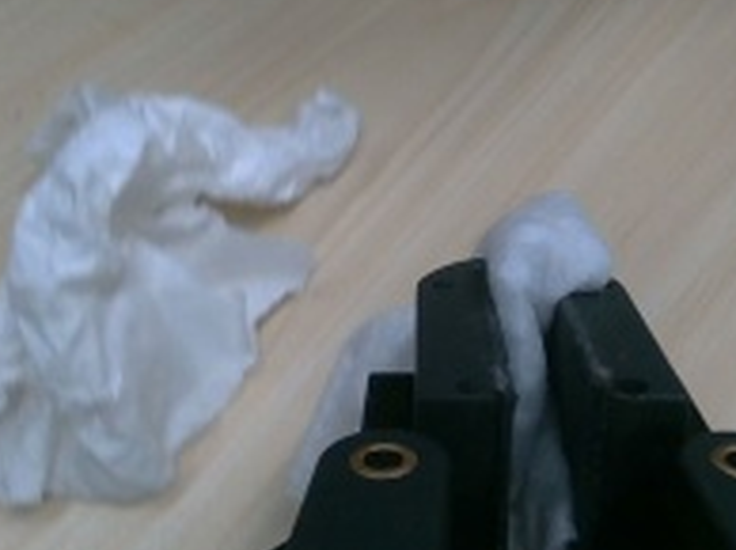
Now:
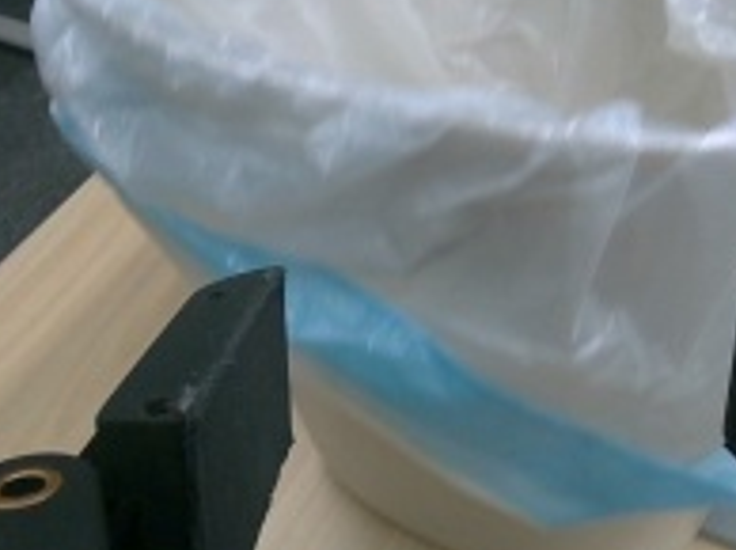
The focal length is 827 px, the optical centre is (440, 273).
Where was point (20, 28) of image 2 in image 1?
out of view
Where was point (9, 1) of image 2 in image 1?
out of view
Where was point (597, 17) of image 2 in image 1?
out of view
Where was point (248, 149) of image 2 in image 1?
out of view
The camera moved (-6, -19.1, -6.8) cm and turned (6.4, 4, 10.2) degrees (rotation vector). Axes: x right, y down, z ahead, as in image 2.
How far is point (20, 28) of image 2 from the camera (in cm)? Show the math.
In image 1: out of view, so can't triangulate
Estimated depth ≈ 183.5 cm
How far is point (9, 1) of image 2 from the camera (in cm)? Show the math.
In image 1: out of view, so can't triangulate
Estimated depth ≈ 197.4 cm
